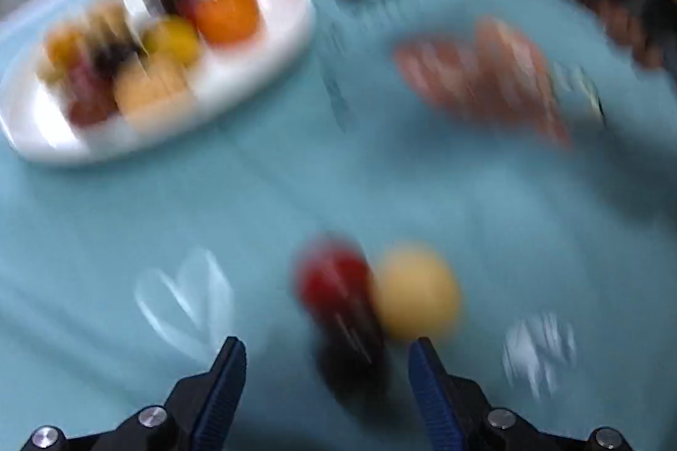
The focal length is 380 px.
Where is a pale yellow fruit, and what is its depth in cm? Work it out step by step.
Pixel: (416, 291)
Opposite edges: (371, 295), (461, 291)
Size in the image = sqrt((461 - 371)^2 + (295 - 291)^2) = 90 px
Actual size: about 3.5 cm
Distance from the camera = focal length * actual size / size in the image = 380 * 3.5 / 90 = 14.8 cm
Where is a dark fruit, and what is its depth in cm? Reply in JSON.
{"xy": [354, 368], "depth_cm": 13.2}
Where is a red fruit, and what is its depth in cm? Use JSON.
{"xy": [332, 275], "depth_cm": 14.6}
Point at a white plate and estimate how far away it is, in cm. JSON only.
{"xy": [35, 126], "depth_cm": 19.7}
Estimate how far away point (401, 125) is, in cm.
20.9
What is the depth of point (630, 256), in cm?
17.5
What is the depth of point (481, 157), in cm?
20.1
